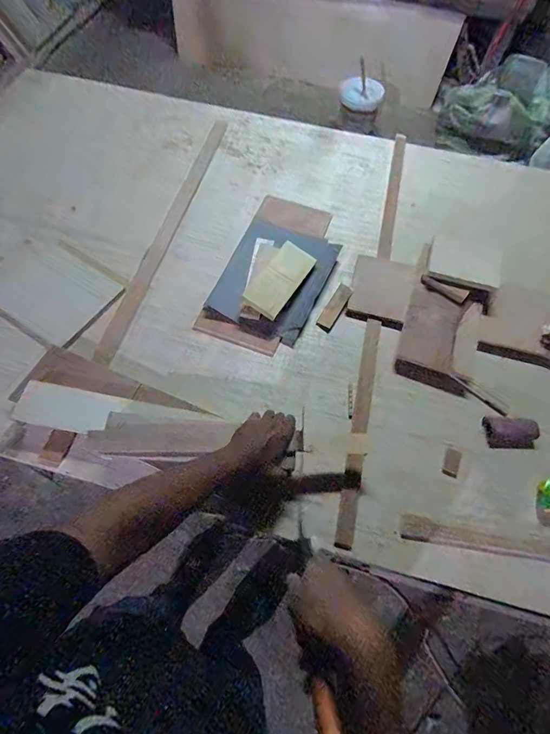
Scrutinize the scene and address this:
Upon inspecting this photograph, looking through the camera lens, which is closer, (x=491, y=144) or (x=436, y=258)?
(x=436, y=258)

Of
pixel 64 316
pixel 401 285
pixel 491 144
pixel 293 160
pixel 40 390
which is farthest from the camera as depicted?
pixel 491 144

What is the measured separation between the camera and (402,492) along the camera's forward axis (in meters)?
0.676

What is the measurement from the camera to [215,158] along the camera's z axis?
1.029m

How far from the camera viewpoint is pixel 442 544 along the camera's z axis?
2.091 feet

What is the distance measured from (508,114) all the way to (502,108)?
0.039 m

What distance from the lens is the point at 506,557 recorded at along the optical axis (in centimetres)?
61.8

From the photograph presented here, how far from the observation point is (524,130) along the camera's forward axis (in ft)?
5.540

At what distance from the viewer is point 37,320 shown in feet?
4.018

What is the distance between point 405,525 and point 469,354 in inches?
15.26

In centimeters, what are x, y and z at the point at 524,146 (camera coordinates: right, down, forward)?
(119.3, -105.3, 172.3)

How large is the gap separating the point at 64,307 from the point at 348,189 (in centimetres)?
102.5

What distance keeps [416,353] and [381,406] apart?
0.153m

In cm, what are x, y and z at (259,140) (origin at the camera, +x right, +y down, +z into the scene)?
(-4.8, -68.3, 108.5)

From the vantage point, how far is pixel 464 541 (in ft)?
2.111

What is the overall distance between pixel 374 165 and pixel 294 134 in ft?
0.878

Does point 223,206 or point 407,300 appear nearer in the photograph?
point 407,300

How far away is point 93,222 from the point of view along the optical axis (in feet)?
3.576

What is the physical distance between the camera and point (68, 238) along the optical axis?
3.458 ft

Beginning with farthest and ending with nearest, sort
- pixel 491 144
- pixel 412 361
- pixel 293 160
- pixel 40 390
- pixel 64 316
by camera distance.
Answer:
pixel 491 144 → pixel 64 316 → pixel 293 160 → pixel 412 361 → pixel 40 390

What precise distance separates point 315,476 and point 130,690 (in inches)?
15.95

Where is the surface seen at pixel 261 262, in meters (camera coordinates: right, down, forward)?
(-0.030, -0.237, 0.818)
